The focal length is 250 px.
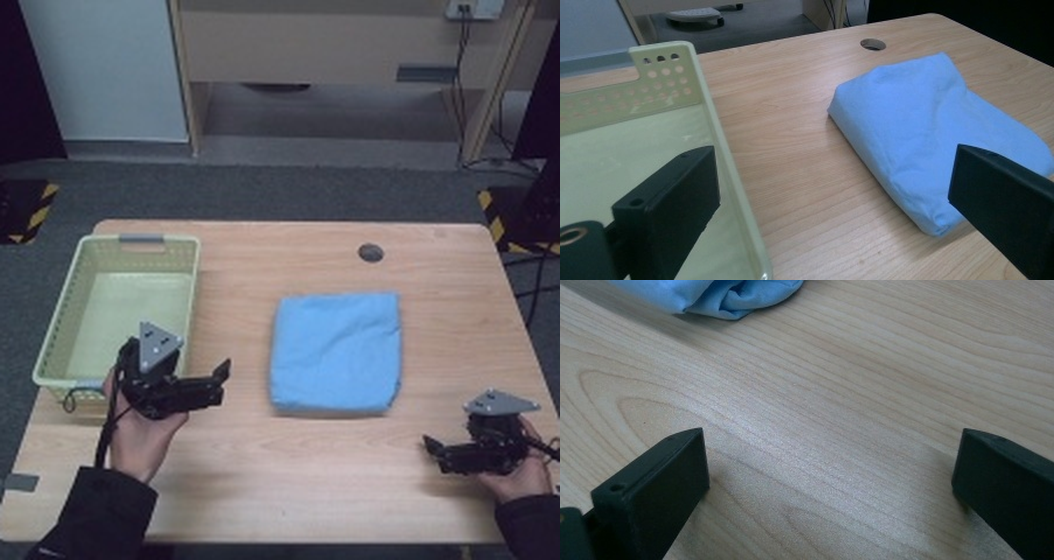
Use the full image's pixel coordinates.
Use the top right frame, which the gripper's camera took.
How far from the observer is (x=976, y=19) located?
116.5 cm

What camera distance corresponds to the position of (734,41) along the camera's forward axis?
1.739 m

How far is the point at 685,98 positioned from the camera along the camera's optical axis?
327mm

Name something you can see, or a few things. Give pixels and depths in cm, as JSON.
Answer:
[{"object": "cloth", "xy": [933, 127], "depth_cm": 27.5}]

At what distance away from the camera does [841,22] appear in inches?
65.59

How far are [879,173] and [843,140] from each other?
0.075 m

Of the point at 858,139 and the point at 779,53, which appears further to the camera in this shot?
the point at 779,53

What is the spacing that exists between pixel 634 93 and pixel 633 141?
0.058 metres

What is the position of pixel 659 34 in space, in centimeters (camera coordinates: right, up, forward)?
(-104.3, 74.6, 177.1)

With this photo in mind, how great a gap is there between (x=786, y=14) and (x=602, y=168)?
6.999ft

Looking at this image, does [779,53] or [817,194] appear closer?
[817,194]

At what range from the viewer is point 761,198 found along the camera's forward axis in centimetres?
24.7

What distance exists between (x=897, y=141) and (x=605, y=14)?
57.92 inches

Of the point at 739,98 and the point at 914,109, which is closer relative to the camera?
the point at 914,109

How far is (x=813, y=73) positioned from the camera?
0.406 m

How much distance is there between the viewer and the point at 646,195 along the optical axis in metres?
0.061

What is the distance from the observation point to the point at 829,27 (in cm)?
178.7

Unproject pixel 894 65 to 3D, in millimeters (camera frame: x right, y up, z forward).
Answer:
(110, 93, 317)
